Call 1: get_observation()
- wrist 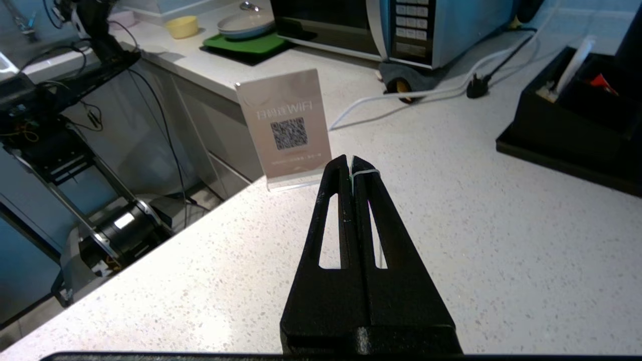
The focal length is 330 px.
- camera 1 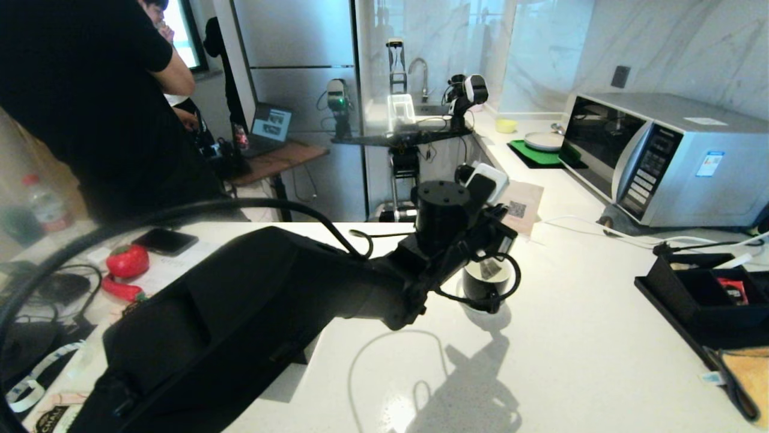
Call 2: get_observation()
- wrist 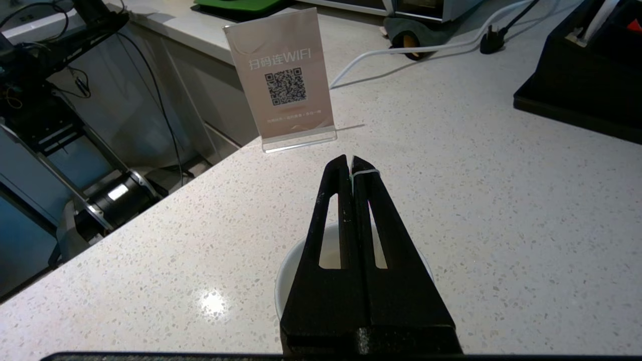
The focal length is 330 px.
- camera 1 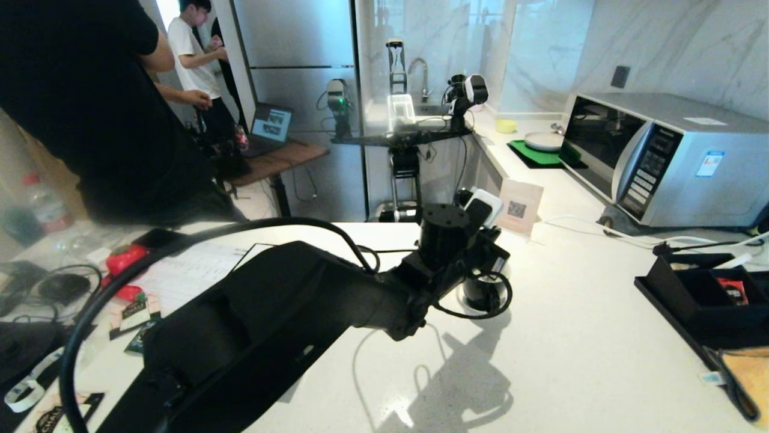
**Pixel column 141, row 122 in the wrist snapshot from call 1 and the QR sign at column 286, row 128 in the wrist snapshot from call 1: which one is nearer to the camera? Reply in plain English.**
Between pixel column 141, row 122 in the wrist snapshot from call 1 and the QR sign at column 286, row 128 in the wrist snapshot from call 1, the lens is nearest to the QR sign at column 286, row 128 in the wrist snapshot from call 1.

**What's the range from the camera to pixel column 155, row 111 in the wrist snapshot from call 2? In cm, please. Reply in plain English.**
The distance from the camera to pixel column 155, row 111 in the wrist snapshot from call 2 comes out to 144.8 centimeters.

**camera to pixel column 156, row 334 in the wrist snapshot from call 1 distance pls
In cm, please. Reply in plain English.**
The z-distance from the camera to pixel column 156, row 334 in the wrist snapshot from call 1 is 31.8 centimeters.

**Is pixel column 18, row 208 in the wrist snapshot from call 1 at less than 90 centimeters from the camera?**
No

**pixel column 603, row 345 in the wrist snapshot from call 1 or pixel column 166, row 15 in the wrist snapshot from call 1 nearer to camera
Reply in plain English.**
In the depth comparison of pixel column 603, row 345 in the wrist snapshot from call 1 and pixel column 166, row 15 in the wrist snapshot from call 1, the closer one is pixel column 603, row 345 in the wrist snapshot from call 1.

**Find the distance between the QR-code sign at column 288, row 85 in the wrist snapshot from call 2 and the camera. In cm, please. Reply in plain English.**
The z-distance from the camera to the QR-code sign at column 288, row 85 in the wrist snapshot from call 2 is 37.2 centimeters.

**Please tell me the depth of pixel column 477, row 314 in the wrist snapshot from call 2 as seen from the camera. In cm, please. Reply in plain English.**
Seen from the camera, pixel column 477, row 314 in the wrist snapshot from call 2 lies at a depth of 24.8 centimeters.

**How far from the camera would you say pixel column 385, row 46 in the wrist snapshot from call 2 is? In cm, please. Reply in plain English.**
Measured from the camera, pixel column 385, row 46 in the wrist snapshot from call 2 is 56.4 centimeters away.

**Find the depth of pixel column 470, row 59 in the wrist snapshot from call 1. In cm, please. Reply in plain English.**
The range from the camera to pixel column 470, row 59 in the wrist snapshot from call 1 is 64.0 centimeters.

